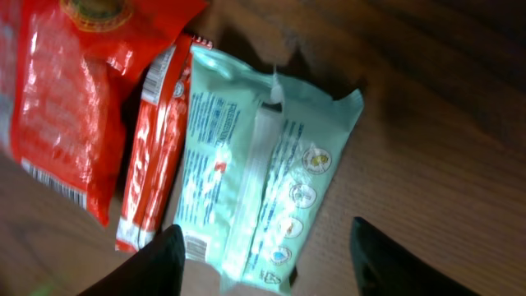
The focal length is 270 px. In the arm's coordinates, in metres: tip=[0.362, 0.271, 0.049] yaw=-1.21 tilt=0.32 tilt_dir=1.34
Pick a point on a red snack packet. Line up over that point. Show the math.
Red snack packet: at (163, 111)
Spot straight below the gripper: (279, 203)
Offset right in the picture: about -0.069 m
Offset up in the picture: about 0.039 m
Picture right, in the arm's axes = (cos(yaw), sin(yaw)) = (cos(-1.21), sin(-1.21)) = (0.353, -0.936)
Picture up, in the arm's axes = (-sin(yaw), cos(yaw)) = (0.936, 0.353)
Move = offset right * picture right + offset up * picture up = -0.069 * (0.353, -0.936) + 0.039 * (0.936, 0.353) = (0.012, 0.078) m
Goal = tip + move = (0.362, 0.271) + (0.012, 0.078) = (0.374, 0.349) m
Length of the move = sqrt(0.012^2 + 0.078^2) = 0.079 m
Lined up already (within 0.02 m)? 0.079 >= 0.02, so no
